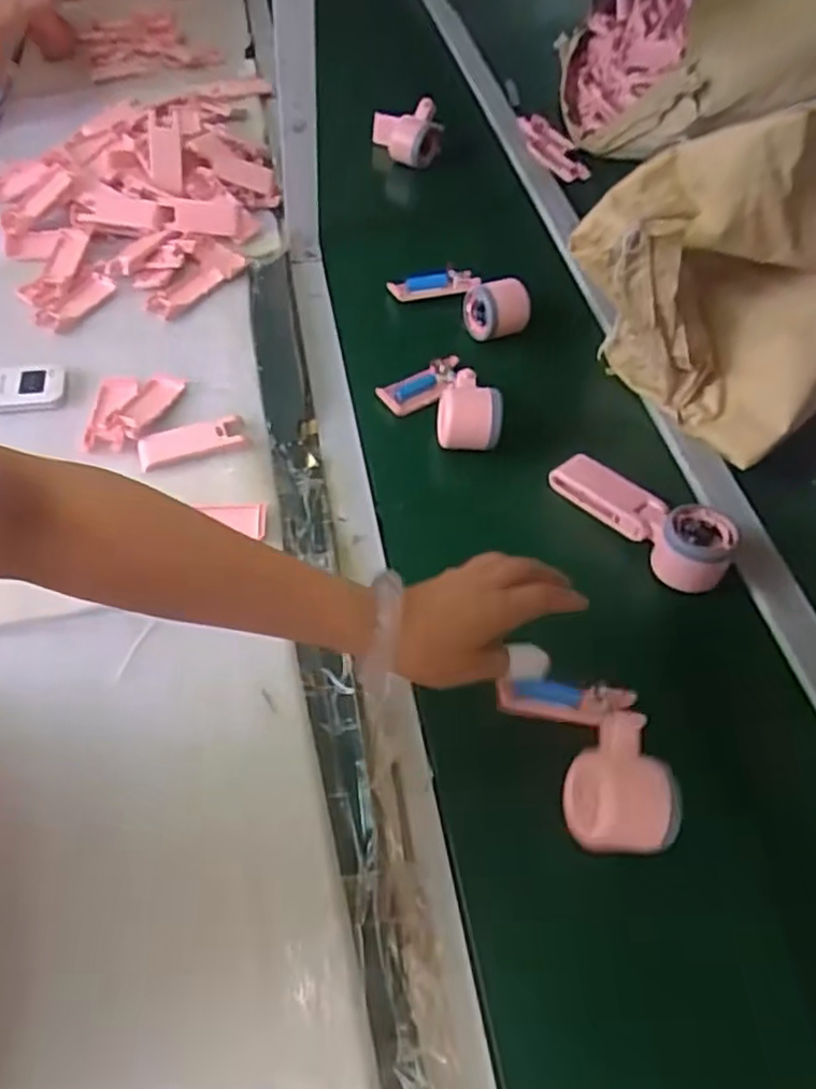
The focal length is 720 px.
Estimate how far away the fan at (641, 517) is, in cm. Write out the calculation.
Endpoints: (547, 479), (733, 559)
Physical size ≈ 17.8 cm
Size in pixels = √((733 − 547)² + (559 − 479)²) = 202 px
Depth = focal length × physical size / size in pixels = 720 × 17.8 / 202 = 63.4 cm
